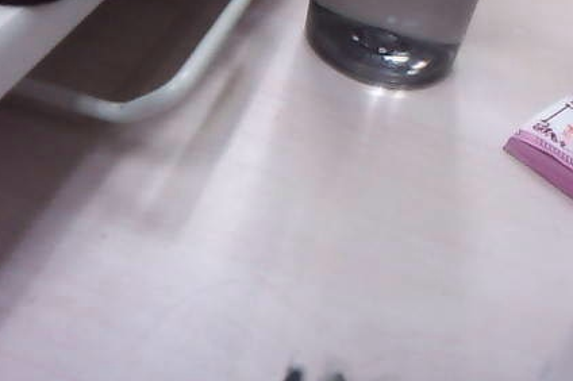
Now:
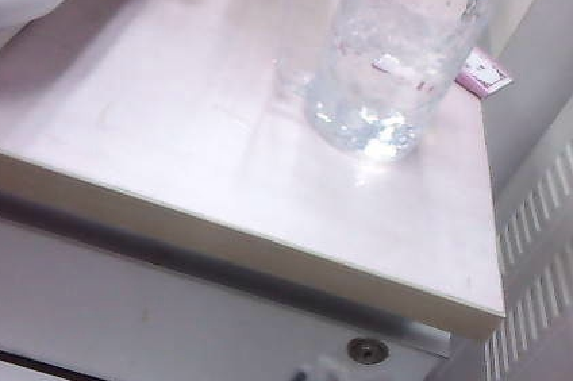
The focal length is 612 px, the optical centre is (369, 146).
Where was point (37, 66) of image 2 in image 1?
out of view
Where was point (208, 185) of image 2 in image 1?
out of view
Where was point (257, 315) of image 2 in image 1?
out of view
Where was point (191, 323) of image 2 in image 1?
out of view
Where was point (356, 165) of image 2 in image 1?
out of view
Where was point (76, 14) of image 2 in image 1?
out of view
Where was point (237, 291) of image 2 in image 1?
out of view
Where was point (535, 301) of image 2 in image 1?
out of view
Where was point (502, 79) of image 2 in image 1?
out of view
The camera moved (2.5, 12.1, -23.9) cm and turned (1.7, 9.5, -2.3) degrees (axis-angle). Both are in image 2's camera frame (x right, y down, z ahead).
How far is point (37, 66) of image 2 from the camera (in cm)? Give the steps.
In image 1: out of view, so can't triangulate
Depth ≈ 31.0 cm
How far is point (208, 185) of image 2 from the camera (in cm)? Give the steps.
In image 1: out of view, so can't triangulate
Depth ≈ 29.4 cm
